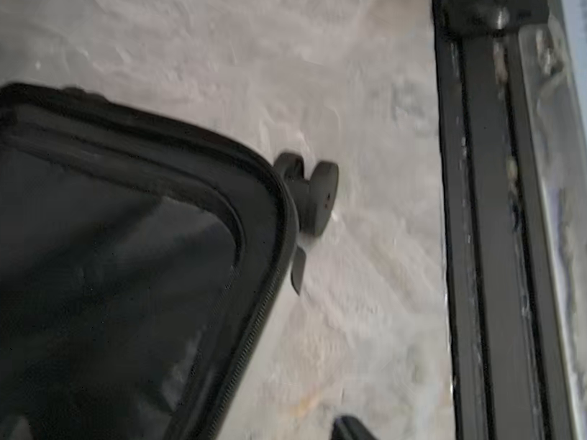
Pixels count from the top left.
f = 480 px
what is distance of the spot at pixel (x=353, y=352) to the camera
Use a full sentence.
In camera coordinates, the spot at pixel (x=353, y=352) has a depth of 38.0 cm.
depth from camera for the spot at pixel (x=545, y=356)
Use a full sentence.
As far as I can tell, the spot at pixel (x=545, y=356) is 36.1 cm from the camera.
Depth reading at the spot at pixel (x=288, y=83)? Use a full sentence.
The camera's distance to the spot at pixel (x=288, y=83) comes out to 45.4 cm.
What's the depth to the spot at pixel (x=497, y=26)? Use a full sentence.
From where the picture was taken, the spot at pixel (x=497, y=26) is about 42.9 cm away.
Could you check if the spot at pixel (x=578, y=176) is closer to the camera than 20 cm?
No
